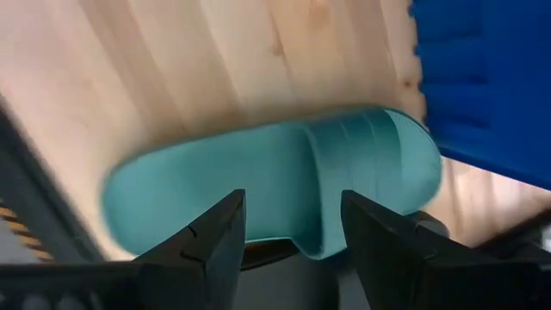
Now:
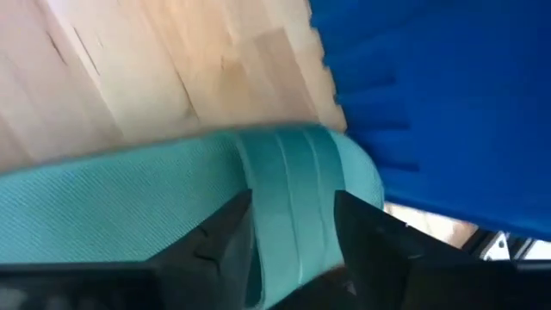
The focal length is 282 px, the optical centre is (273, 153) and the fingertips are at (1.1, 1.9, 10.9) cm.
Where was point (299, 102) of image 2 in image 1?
[378, 55]
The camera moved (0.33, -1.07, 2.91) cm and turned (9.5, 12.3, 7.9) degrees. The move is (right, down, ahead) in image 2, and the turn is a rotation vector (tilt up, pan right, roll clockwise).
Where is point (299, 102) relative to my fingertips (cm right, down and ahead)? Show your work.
Same point in image 1: (378, 55)
Lens distortion: small
Corrected for the turn = (378, 55) rotated by (-9.5, -12.3, -7.9) degrees = (300, 100)
Shift in y = 100 - 102 = -2 px, too small to triangulate
Depth by eye ≈ 20.3 cm
Right of the camera = (x - centre x) * depth / focal length = (299 - 273) * 20.3 / 282 = 1.9 cm
Down from the camera = (y - centre y) * depth / focal length = (102 - 153) * 20.3 / 282 = -3.7 cm
From the fingertips = (right, down, depth) - fingertips = (1.9, -3.7, 20.3) - (1.1, 1.9, 10.9) = (0.8, -5.6, 9.4) cm
If I closed now, would that point be between the fingertips? no
